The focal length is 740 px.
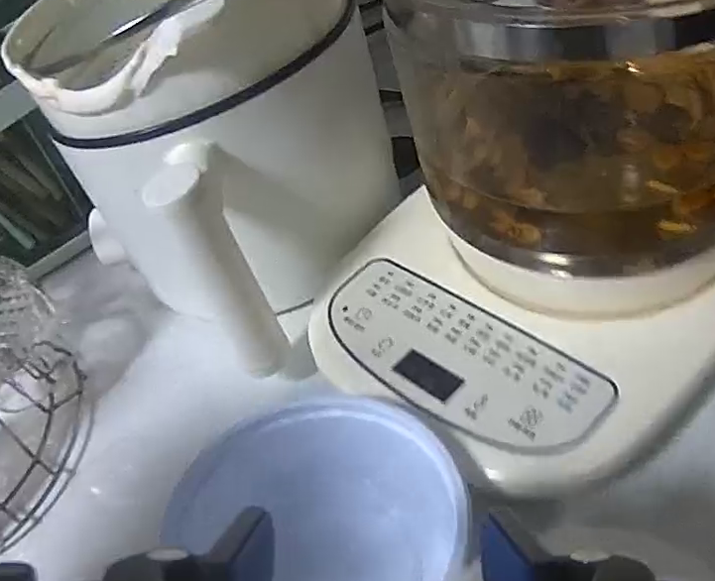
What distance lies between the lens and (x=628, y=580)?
0.084 m

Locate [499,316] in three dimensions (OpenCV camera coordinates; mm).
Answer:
(60, 11, 310)

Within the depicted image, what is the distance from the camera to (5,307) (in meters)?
0.344

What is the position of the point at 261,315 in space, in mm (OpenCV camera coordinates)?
(-42, 11, 322)

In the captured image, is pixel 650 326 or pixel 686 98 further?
pixel 650 326

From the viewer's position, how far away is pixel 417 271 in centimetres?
34.4

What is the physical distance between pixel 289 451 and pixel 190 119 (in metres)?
0.147

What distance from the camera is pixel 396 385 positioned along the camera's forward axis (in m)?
0.300

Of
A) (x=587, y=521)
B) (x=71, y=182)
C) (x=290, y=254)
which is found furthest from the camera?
(x=71, y=182)

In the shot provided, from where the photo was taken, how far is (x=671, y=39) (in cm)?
20.6

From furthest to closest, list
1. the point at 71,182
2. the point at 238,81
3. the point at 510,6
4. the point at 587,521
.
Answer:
the point at 71,182 > the point at 238,81 > the point at 587,521 > the point at 510,6

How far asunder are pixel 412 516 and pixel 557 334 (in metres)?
0.097

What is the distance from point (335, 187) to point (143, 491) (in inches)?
6.99

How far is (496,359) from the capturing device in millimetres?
296

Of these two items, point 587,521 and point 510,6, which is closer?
point 510,6

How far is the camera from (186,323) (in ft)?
1.368

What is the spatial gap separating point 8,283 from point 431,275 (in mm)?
214

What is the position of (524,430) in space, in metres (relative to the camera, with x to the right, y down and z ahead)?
(0.063, 0.052, 0.269)

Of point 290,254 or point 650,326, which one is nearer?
point 650,326

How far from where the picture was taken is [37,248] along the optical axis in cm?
48.1

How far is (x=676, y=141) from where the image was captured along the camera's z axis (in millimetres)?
235

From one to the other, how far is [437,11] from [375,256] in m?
0.150

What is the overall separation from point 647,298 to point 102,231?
0.308 m
